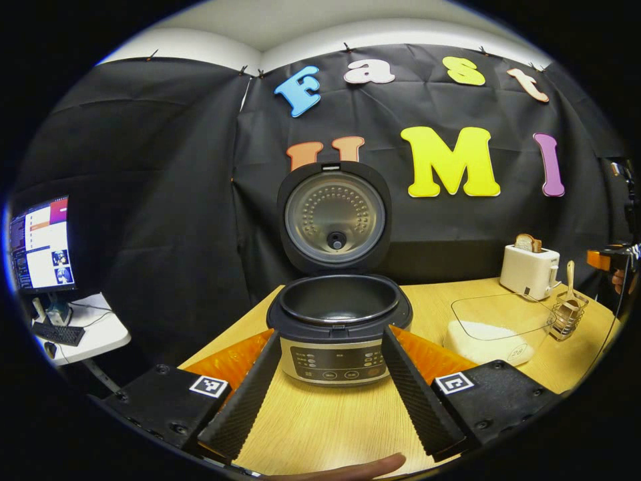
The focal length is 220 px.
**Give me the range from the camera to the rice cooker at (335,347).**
21.8 cm

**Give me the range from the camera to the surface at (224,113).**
75.6 cm

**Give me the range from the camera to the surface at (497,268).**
57.4 cm

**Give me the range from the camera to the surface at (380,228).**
40.5 cm

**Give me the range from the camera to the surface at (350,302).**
39.0 cm

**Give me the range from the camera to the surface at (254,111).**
82.7 cm

